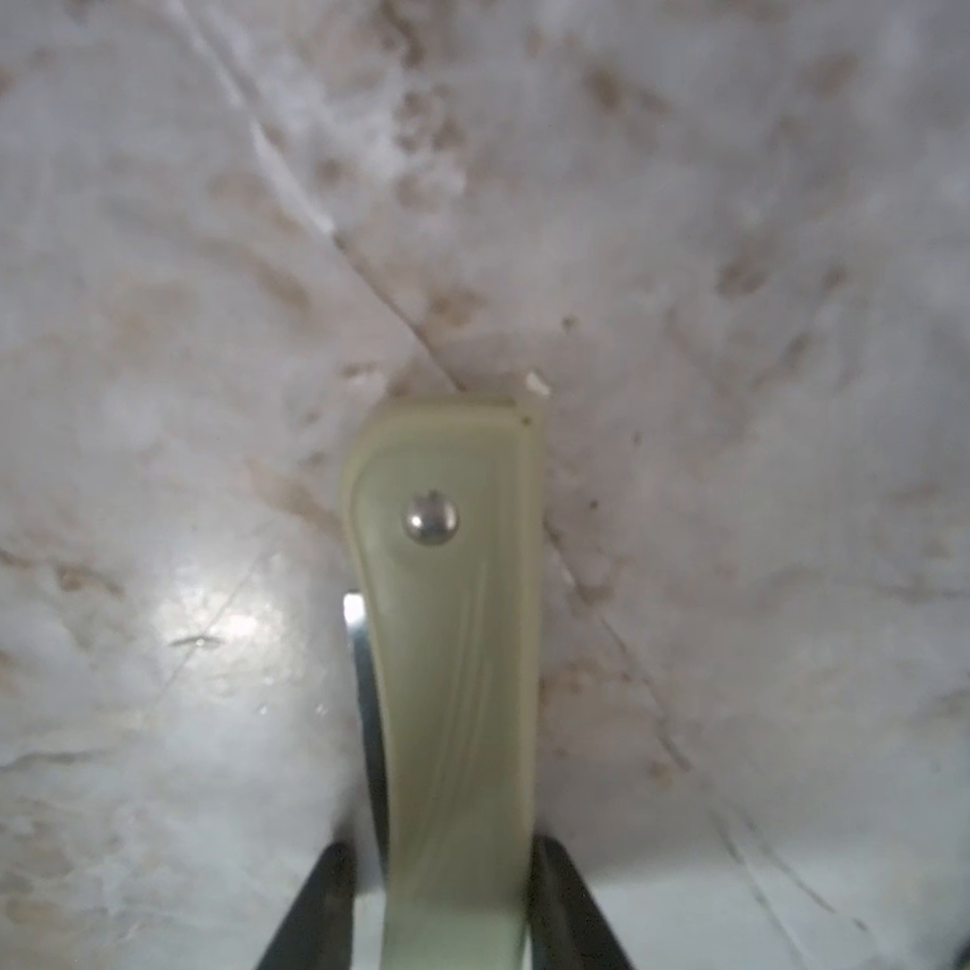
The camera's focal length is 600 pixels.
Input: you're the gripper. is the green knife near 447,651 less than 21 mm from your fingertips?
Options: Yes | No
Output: No
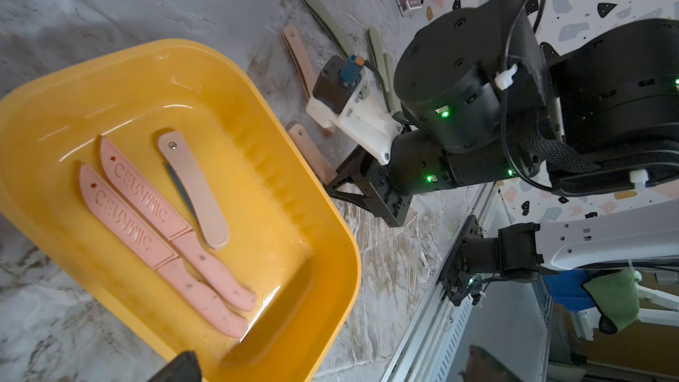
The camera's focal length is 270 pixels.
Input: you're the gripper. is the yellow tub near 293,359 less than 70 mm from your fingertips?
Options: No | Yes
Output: No
